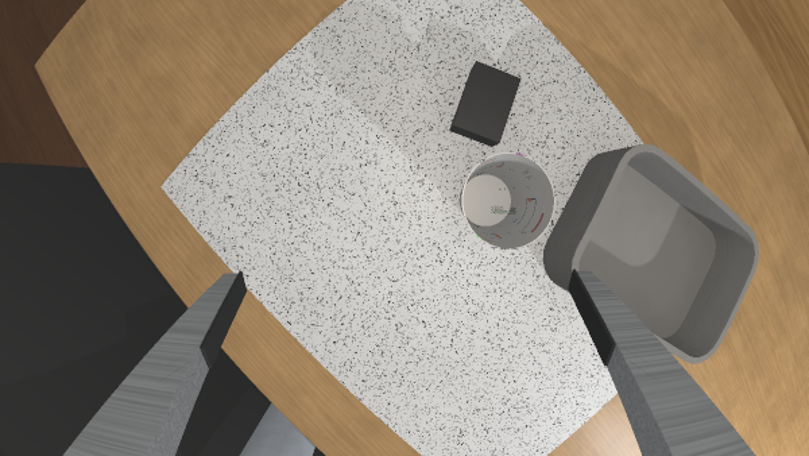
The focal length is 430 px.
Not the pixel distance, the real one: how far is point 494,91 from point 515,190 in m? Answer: 0.097 meters
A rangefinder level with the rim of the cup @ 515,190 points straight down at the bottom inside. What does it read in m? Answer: 0.092 meters
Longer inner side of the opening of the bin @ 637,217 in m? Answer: 0.200 meters
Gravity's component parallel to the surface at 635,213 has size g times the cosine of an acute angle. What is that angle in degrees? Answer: 90°
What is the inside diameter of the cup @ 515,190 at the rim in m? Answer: 0.073 meters
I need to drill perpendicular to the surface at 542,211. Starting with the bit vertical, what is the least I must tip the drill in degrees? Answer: 83°
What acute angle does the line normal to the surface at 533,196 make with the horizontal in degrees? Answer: 7°
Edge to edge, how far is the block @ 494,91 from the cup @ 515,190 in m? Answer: 0.023 meters
